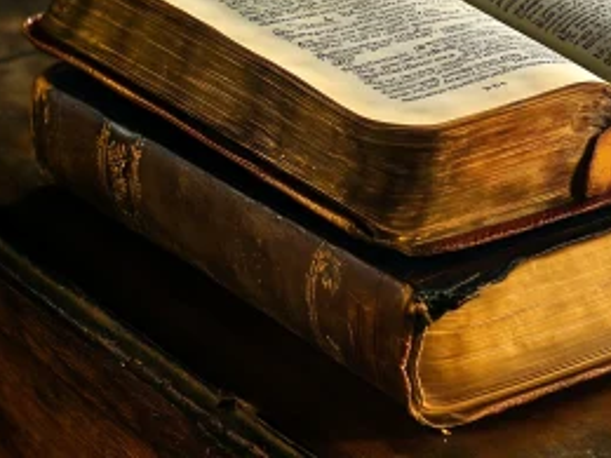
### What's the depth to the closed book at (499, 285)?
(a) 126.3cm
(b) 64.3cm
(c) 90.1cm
(c) 90.1cm

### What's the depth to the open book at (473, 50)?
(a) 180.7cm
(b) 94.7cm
(b) 94.7cm

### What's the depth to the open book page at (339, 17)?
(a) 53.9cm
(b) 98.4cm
(b) 98.4cm

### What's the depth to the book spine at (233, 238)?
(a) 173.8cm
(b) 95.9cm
(b) 95.9cm

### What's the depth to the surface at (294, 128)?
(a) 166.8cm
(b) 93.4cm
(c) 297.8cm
(b) 93.4cm

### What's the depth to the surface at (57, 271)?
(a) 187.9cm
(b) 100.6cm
(b) 100.6cm

